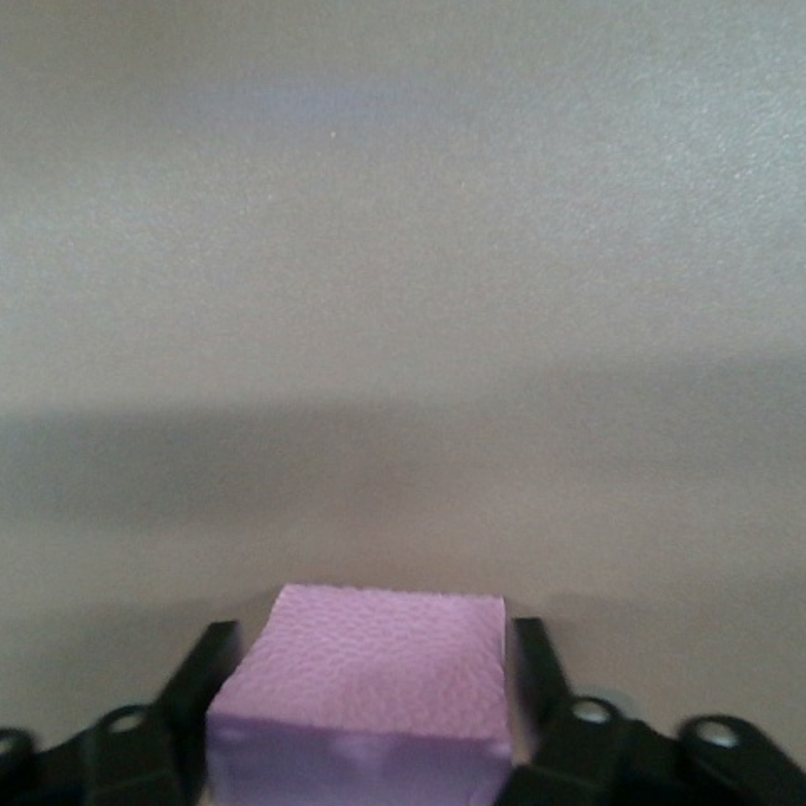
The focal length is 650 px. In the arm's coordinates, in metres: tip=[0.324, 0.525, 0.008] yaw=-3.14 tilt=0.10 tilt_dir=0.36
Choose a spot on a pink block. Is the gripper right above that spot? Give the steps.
Pink block: at (383, 679)
Going straight down, the gripper lands at: (377, 642)
Error right in the image ≈ 0.006 m
Error up in the image ≈ 0.009 m (as if seen from straight overhead; perspective puts the point's pixel below the landing spot)
Image right, in the arm's axes = (cos(yaw), sin(yaw)) = (cos(-3.14), sin(-3.14)) = (-1.000, -0.002)
Image up, in the arm's axes = (-sin(yaw), cos(yaw)) = (0.002, -1.000)
Move = error right × image right + error up × image up = 0.006 × (-1.000, -0.002) + 0.009 × (0.002, -1.000) = (-0.006, -0.009) m
New position = tip + move = (0.324, 0.525) + (-0.006, -0.009) = (0.318, 0.516) m
Distance to move = √((-0.006)² + (-0.009)²) = 0.011 m
Lined up (within 0.02 m)? 0.011 < 0.02, so yes
